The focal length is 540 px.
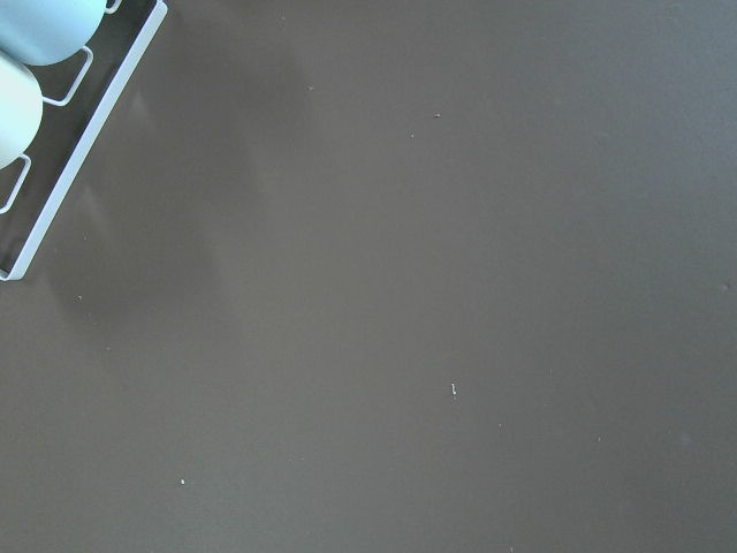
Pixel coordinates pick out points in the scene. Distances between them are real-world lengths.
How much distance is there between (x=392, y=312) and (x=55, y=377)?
0.247 m

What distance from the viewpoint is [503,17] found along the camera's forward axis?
36.4cm

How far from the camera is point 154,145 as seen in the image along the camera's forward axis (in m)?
0.375

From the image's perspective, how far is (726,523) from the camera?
0.374 metres

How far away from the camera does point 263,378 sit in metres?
0.380

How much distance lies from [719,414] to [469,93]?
11.09 inches

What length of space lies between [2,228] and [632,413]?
463mm

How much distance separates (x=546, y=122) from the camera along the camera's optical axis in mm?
366

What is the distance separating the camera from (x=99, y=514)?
38.9cm

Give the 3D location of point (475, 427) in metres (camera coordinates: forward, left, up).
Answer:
(0.377, -0.074, -0.104)

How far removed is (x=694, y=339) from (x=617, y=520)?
0.452ft

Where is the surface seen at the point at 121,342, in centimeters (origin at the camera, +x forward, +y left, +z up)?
(38.2, 17.7, -4.5)

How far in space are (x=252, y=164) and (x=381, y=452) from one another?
22.2cm

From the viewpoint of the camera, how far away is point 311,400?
1.246 feet

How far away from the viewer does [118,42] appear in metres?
0.369

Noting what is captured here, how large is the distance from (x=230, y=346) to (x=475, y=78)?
251mm

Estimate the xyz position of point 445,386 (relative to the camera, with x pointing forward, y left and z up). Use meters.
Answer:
(0.376, -0.053, -0.075)

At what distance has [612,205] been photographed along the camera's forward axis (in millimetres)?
367
